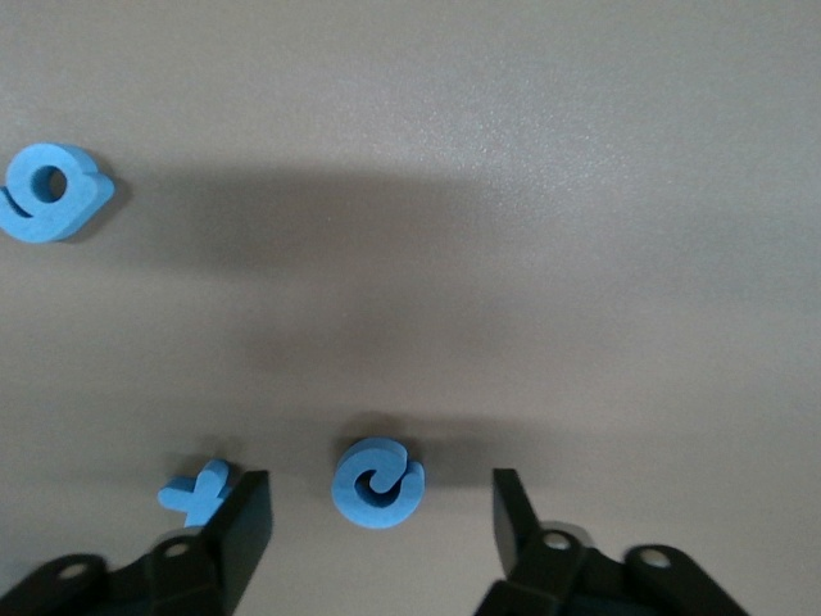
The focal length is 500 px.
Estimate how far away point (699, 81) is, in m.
0.151
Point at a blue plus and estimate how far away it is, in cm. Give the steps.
Position in the image: (198, 497)
Edges: (180, 510), (226, 463)
Span in the image = sqrt((226 - 180)^2 + (510 - 463)^2) = 66 px
Physical span: about 2.3 cm
Depth = focal length * physical span / span in the image = 500 * 2.3 / 66 = 17.4 cm
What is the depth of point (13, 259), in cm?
16.0
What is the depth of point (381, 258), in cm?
16.2
